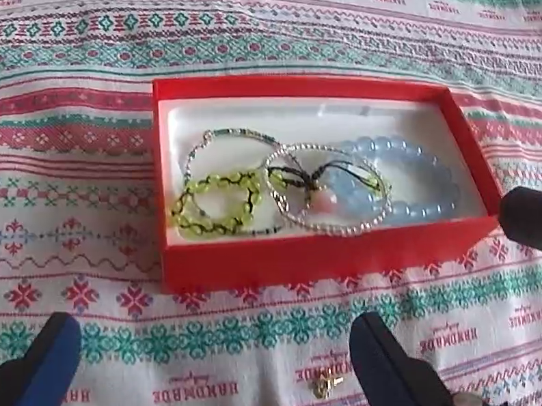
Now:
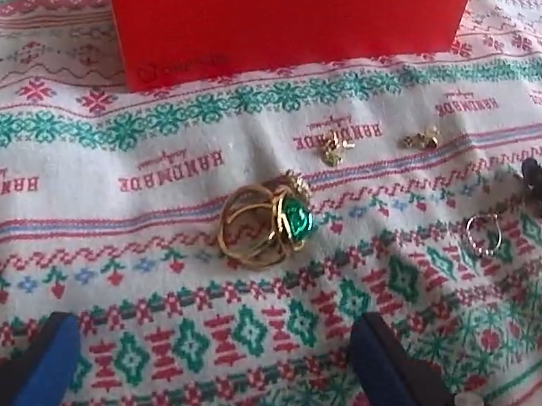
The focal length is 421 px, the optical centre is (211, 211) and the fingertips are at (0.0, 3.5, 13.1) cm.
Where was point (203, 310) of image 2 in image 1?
out of view
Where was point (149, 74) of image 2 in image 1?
[184, 289]
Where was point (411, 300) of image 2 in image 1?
out of view
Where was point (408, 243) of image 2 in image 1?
out of view
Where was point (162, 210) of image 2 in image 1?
out of view
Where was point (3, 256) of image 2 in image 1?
out of view
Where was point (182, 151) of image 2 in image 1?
[206, 376]
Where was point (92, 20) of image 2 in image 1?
[129, 175]
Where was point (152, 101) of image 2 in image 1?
[184, 315]
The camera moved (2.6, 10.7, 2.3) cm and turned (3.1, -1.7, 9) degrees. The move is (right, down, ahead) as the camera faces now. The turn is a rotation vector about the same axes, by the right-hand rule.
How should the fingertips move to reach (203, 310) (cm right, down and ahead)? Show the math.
Same point in image 1: out of view, so can't triangulate
Depth ≈ 12.0 cm
Right of the camera = (x - centre x) * depth / focal length = (203 - 211) * 12.0 / 421 = -0.2 cm
Down from the camera = (y - centre y) * depth / focal length = (310 - 211) * 12.0 / 421 = 2.8 cm
Offset = (right, down, depth) - fingertips = (-0.2, 2.8, 12.0) - (0.0, 3.5, 13.1) = (-0.2, -0.7, -1.1) cm
If I closed now, would that point be between the fingertips? yes
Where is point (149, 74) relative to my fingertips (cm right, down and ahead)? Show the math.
Same point in image 1: (184, 289)
Lens distortion: small
Corrected for the turn = (184, 289) rotated by (-3.1, 1.7, -9) degrees = (211, 315)
Parallax in y = 315 - 74 = 241 px
Pixels from centre = 315 - 211 = 104 px
Depth = (focal length * move down - pixels from centre * move ahead) / parallax = (421 * 10.7 - 104 * 2.3) / 241 = (4504.7 - 239.2) / 241 = 4265.5 / 241 = 17.7 cm
Right of the camera ≈ -2.7 cm
Down from the camera ≈ -6.0 cm
Offset = (right, down, depth) - fingertips = (-2.7, -6.0, 17.7) - (0.0, 3.5, 13.1) = (-2.7, -9.5, 4.6) cm
If I closed now, would that point be between the fingertips? no
